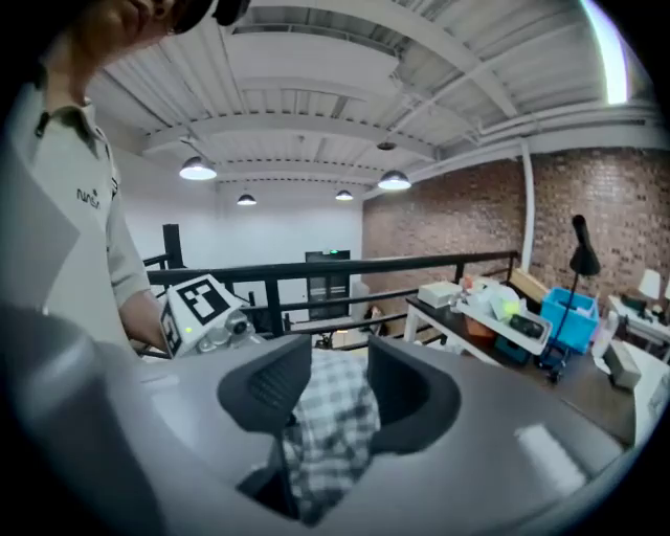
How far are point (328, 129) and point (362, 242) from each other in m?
5.053

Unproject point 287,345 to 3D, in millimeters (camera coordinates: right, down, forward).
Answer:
(-26, 46, 76)

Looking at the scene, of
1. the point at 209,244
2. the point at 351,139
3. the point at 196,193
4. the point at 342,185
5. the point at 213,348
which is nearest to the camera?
the point at 213,348

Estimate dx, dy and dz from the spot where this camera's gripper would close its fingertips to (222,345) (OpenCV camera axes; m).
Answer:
(-0.122, 0.044, 0.036)

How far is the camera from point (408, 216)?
393.2 cm

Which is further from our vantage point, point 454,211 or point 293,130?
point 454,211

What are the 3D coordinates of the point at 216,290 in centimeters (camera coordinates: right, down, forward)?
(-15.7, 4.0, 17.5)

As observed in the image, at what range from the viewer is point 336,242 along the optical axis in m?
6.413

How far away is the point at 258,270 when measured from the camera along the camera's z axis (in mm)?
693

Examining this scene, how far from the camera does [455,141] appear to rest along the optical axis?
2.222m

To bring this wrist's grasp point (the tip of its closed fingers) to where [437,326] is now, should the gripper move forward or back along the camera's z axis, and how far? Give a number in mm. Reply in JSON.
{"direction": "forward", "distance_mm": 572}

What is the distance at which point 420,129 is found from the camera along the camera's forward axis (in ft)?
7.056

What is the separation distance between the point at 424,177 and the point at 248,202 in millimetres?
4622

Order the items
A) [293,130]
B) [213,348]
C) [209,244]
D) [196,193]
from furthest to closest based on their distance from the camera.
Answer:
[209,244] → [196,193] → [293,130] → [213,348]

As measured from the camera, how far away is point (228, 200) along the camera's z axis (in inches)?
183.90

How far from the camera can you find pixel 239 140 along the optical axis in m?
2.416

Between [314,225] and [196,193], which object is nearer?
[196,193]

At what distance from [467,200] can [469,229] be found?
539mm

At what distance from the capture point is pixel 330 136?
2218mm

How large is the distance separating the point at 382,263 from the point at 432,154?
3422 mm

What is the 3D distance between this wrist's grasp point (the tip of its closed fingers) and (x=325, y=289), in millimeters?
6507

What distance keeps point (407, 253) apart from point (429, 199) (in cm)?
152.0

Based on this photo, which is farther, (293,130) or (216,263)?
(216,263)

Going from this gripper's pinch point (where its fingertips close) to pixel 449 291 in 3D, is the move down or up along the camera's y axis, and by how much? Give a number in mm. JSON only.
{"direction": "down", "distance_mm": 124}

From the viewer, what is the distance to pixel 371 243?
607.6 cm

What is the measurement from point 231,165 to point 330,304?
4576mm

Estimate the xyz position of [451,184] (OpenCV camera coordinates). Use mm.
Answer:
(2282, -1499, 2552)
